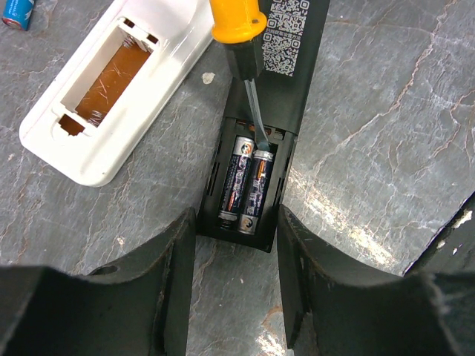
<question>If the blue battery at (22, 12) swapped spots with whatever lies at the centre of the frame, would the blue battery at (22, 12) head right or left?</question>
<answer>right</answer>
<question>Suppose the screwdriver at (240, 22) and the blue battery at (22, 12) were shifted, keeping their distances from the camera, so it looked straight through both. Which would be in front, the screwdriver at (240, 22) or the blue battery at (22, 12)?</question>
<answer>the screwdriver</answer>
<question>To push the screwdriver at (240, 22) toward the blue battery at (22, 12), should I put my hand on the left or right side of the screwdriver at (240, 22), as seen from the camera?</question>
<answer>right</answer>
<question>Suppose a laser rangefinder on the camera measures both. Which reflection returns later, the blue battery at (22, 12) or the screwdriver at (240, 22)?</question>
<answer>the blue battery</answer>
